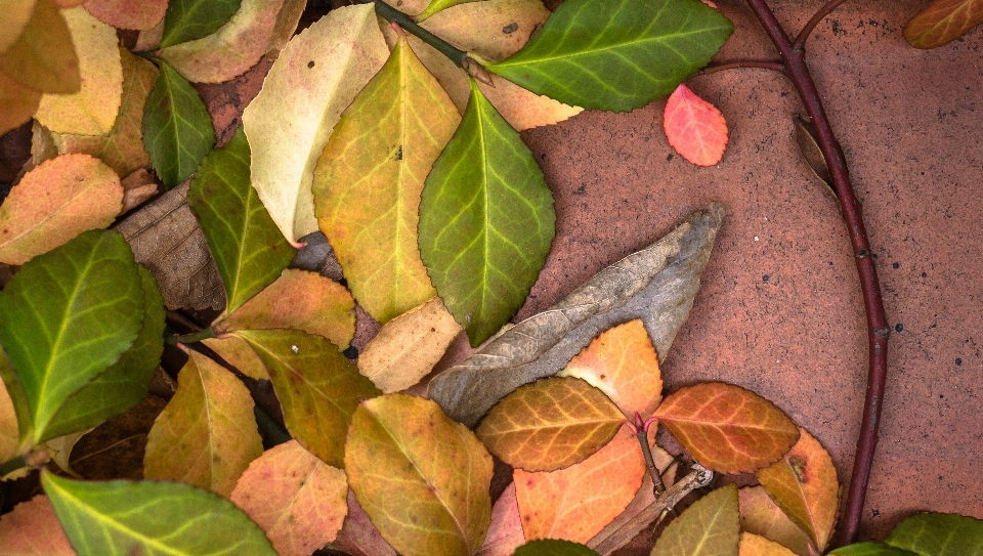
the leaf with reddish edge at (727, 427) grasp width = 1.6 cm.
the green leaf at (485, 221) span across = 2.3 cm.
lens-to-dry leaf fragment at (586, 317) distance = 19.1 cm.
